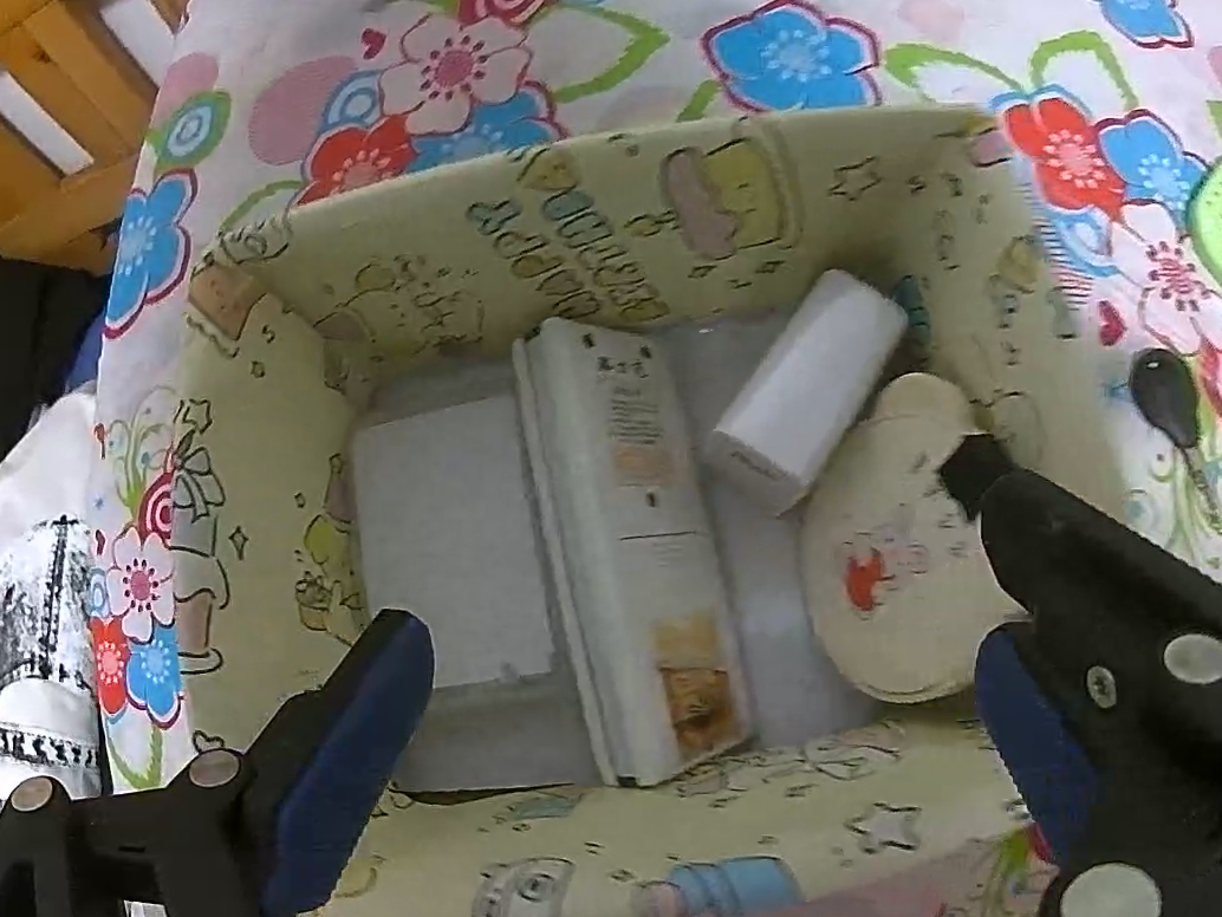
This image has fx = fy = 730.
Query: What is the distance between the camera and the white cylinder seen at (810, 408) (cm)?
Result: 17.7cm
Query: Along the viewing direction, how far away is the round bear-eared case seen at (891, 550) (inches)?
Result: 6.9in
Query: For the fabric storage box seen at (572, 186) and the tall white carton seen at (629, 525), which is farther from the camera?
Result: The tall white carton
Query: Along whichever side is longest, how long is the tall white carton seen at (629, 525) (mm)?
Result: 119mm
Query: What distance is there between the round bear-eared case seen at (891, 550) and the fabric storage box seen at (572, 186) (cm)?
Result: 11.6cm
